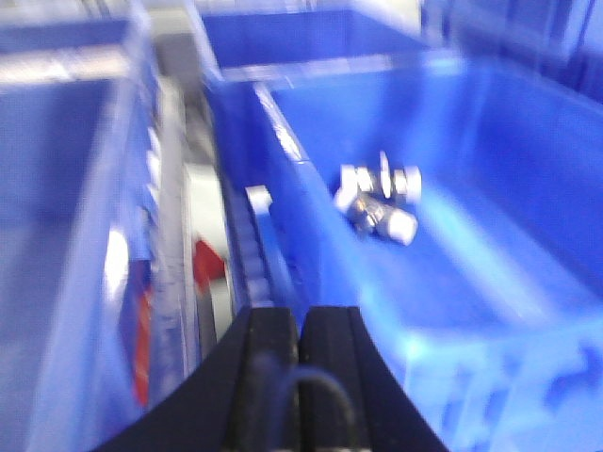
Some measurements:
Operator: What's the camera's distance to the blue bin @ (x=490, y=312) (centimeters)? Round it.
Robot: 45 centimeters
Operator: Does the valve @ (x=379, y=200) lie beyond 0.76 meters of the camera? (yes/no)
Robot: no
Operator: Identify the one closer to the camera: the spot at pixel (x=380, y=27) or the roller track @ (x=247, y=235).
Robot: the roller track @ (x=247, y=235)
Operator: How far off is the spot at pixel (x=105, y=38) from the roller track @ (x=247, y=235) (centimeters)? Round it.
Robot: 52 centimeters
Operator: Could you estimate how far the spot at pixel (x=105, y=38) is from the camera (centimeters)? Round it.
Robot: 84 centimeters
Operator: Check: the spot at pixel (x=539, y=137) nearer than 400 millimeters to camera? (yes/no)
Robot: no
